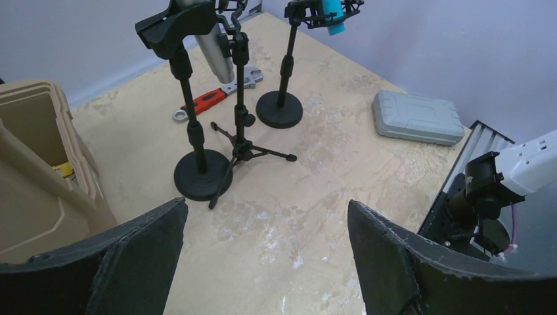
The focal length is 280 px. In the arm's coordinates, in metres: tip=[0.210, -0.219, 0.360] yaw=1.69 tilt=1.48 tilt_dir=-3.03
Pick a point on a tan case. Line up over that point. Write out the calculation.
Tan case: pixel (54, 210)
Spot straight below the gripper: (255, 312)
Gap right in the image ≈ -0.166 m
Gap up in the image ≈ 0.031 m
Image right, in the arm's axes = (cos(yaw), sin(yaw)) = (cos(1.69), sin(1.69)) = (-0.119, 0.993)
Image up, in the arm's axes = (-sin(yaw), cos(yaw)) = (-0.993, -0.119)
Move = gap right · image right + gap up · image up = -0.166 · (-0.119, 0.993) + 0.031 · (-0.993, -0.119) = (-0.011, -0.169) m
New position = tip + move = (0.210, -0.219) + (-0.011, -0.169) = (0.199, -0.388) m
Distance to move = √((-0.011)² + (-0.169)²) = 0.169 m
Lined up already (within 0.02 m)? 0.169 ≥ 0.02, so no
